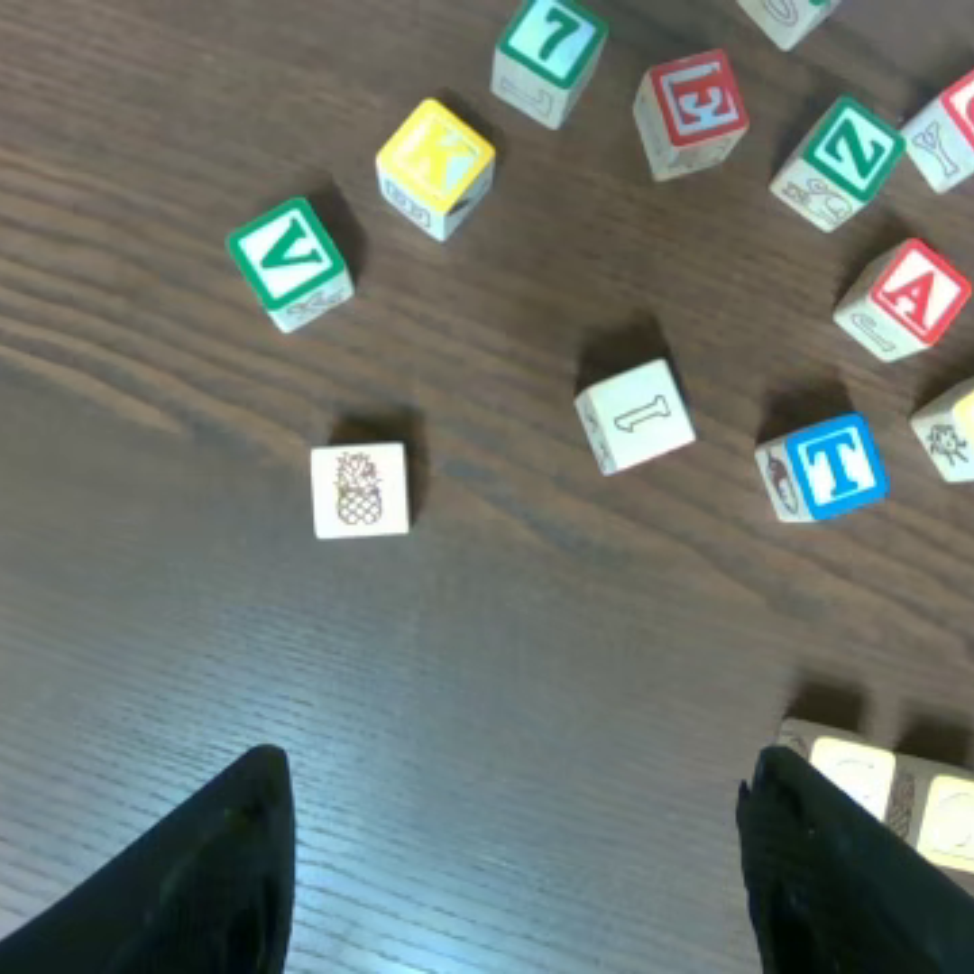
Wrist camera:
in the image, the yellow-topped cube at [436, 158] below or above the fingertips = above
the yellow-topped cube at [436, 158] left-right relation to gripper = left
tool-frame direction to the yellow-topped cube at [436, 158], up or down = up
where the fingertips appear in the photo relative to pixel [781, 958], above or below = above
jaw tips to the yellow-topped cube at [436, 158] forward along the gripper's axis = 244 mm
